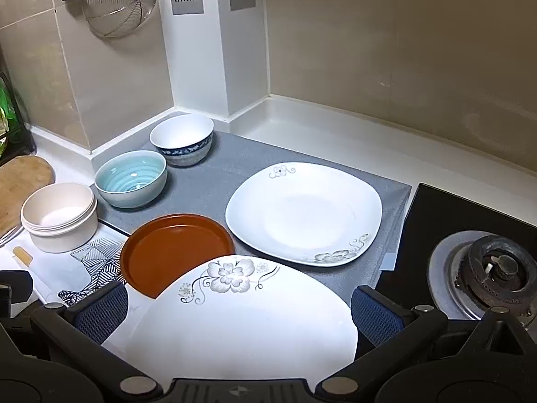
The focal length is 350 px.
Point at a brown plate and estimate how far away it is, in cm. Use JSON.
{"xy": [173, 244], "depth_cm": 48.0}
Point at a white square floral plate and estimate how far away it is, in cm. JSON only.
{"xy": [315, 215], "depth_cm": 49.9}
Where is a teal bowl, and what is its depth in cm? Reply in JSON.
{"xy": [132, 178], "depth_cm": 58.4}
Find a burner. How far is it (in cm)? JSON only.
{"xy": [478, 271], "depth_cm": 34.2}
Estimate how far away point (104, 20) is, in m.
0.507
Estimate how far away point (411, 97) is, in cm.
56.9
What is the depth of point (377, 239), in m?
0.443
